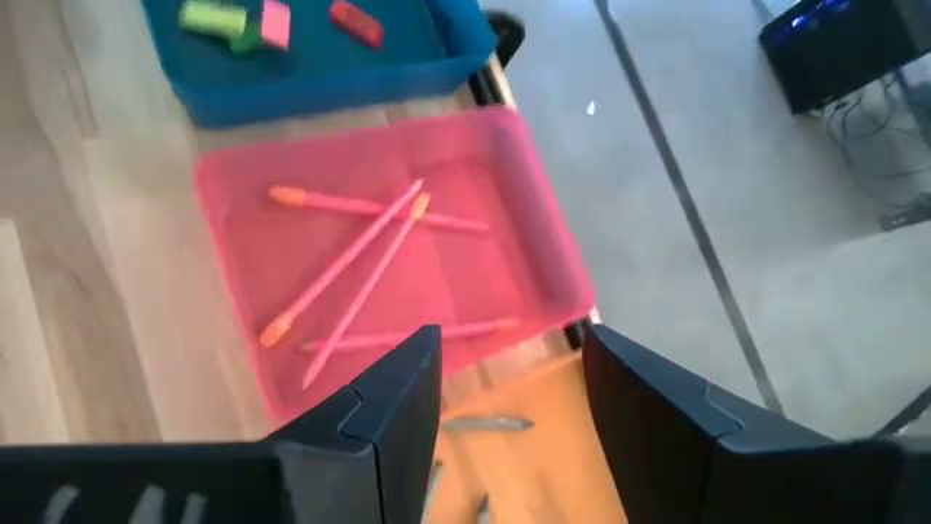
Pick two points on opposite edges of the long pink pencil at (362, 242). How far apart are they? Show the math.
Real size ≈ 17.8 cm
Opposite edges: (261, 344), (421, 185)
Size in the image = √((421 - 261)² + (344 - 185)²) = 226 px
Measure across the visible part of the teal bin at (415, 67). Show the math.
Real size ≈ 25.5 cm
Opposite edges: (162, 64), (483, 64)
Size in the image = 483 - 162 = 321 px
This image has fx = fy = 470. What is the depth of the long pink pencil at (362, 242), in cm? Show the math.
Depth = focal length × real size / size in the image = 470 × 17.8 / 226 = 37.0 cm
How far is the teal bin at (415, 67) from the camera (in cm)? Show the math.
Depth = focal length × real size / size in the image = 470 × 25.5 / 321 = 37.3 cm
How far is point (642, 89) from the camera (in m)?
1.89
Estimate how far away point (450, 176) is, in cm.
43.7
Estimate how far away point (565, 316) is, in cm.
38.9
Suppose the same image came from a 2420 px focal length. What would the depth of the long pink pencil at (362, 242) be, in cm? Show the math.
Depth = focal length × real size / size in the image = 2420 × 17.8 / 226 = 190.6 cm
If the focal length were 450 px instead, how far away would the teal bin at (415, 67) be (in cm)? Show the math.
Depth = focal length × real size / size in the image = 450 × 25.5 / 321 = 35.7 cm
